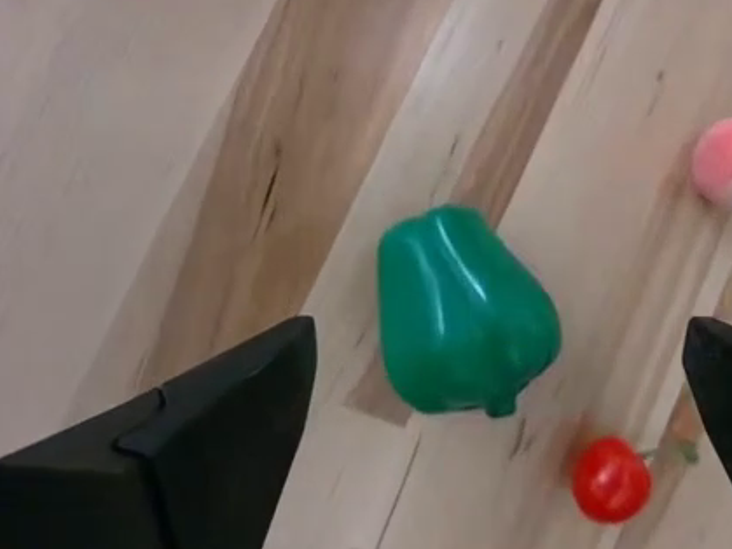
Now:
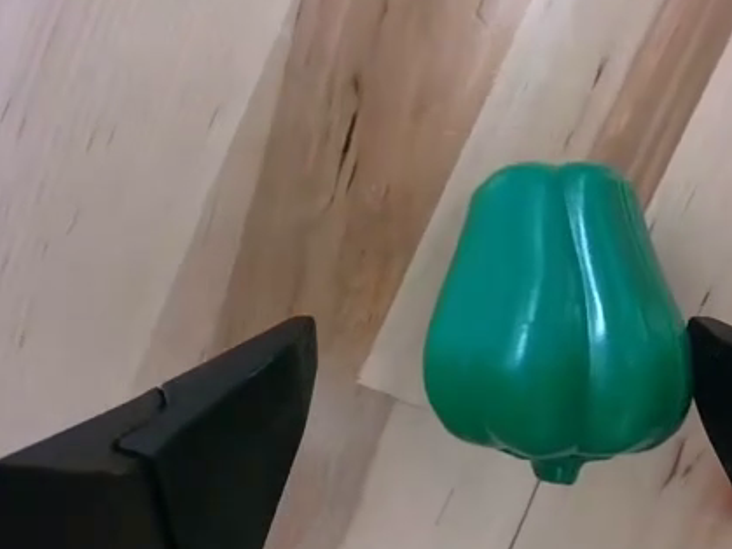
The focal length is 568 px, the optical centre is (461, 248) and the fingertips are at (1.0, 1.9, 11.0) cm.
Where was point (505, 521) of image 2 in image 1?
[387, 491]
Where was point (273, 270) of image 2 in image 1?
[206, 288]
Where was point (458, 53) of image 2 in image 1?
[353, 131]
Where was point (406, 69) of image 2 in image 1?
[314, 140]
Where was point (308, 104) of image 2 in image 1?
[240, 163]
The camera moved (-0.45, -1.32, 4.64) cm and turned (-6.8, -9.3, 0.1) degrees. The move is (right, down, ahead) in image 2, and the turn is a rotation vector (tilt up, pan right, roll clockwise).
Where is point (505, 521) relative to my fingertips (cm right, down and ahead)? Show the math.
In image 1: (387, 491)
Lens distortion: small
Without the rotation = (387, 491) rotated by (6.8, 9.3, -0.1) degrees = (481, 413)
Disparity in y = 413 - 521 = -108 px
Pixels from centre = 413 - 248 = 165 px
Depth = (focal length * move down - pixels from centre * move ahead) / disparity = (568 * (-1.32) - 165 * 4.64) / (-108) = (-749.76 - 765.6) / (-108) = -1515.36 / (-108) = 14.0 cm
Right of the camera = (x - centre x) * depth / focal length = (505 - 461) * 14.0 / 568 = 1.1 cm
Down from the camera = (y - centre y) * depth / focal length = (521 - 248) * 14.0 / 568 = 6.7 cm
From the fingertips = (right, down, depth) - fingertips = (1.1, 6.7, 14.0) - (1.0, 1.9, 11.0) = (0.1, 4.8, 3.0) cm
Between the fingers? no
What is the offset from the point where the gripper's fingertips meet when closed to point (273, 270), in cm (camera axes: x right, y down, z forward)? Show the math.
In image 1: (206, 288)
Lens distortion: small
Without the rotation = (206, 288) rotated by (6.8, 9.3, -0.1) degrees = (310, 220)
Disparity in y = 220 - 270 = -50 px
Pixels from centre = 220 - 248 = -28 px
Depth = (focal length * move down - pixels from centre * move ahead) / disparity = (568 * (-1.32) - (-28) * 4.64) / (-50) = (-749.76 - (-129.92)) / (-50) = -619.84 / (-50) = 12.4 cm
Right of the camera = (x - centre x) * depth / focal length = (273 - 461) * 12.4 / 568 = -4.1 cm
Down from the camera = (y - centre y) * depth / focal length = (270 - 248) * 12.4 / 568 = 0.5 cm
From the fingertips = (right, down, depth) - fingertips = (-4.1, 0.5, 12.4) - (1.0, 1.9, 11.0) = (-5.1, -1.4, 1.4) cm
Between the fingers? no
